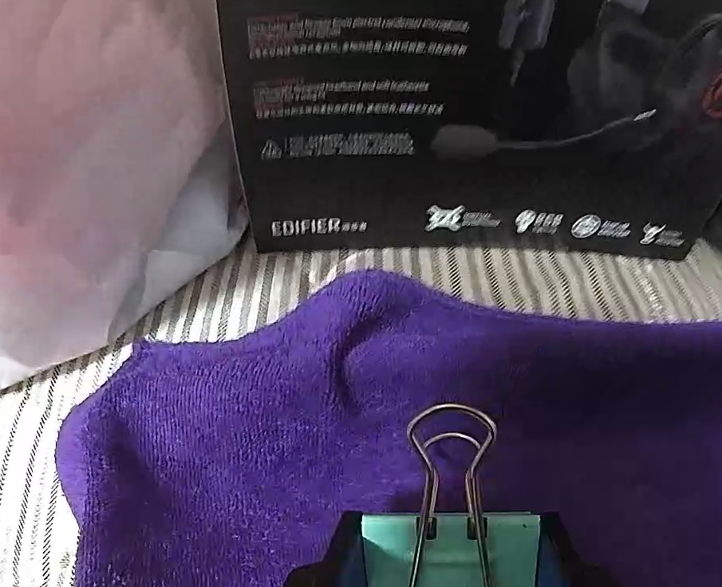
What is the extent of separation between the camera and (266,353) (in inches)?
5.24

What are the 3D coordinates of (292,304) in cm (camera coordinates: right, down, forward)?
(-2.8, 0.4, 19.9)

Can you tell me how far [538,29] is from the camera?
0.138m

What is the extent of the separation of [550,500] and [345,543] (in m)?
0.072

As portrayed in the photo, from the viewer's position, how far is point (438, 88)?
158mm

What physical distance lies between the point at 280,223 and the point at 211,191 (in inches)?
1.27

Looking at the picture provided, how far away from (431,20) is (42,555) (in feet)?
0.723

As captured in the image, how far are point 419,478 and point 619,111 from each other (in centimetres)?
14.9

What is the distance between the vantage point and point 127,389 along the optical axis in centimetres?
13.1

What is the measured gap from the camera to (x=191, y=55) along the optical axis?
5.90 inches

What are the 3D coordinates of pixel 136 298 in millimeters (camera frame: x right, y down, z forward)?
(-89, -2, 181)

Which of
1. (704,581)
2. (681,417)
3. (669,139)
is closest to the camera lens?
(704,581)

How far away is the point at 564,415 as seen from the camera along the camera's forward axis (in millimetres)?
142

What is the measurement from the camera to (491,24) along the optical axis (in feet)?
0.454

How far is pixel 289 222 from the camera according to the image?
0.202 m

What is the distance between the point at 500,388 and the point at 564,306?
0.075 m

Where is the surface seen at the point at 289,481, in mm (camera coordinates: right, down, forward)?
(-21, 51, 130)

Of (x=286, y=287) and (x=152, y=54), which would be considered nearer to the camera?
(x=152, y=54)

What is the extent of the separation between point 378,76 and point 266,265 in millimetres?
95

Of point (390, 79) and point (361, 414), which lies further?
point (390, 79)

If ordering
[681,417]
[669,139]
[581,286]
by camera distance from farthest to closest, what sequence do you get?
[581,286] → [669,139] → [681,417]

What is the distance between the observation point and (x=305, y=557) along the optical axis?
12.2 cm

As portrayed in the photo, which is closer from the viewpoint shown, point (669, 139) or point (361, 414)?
point (361, 414)
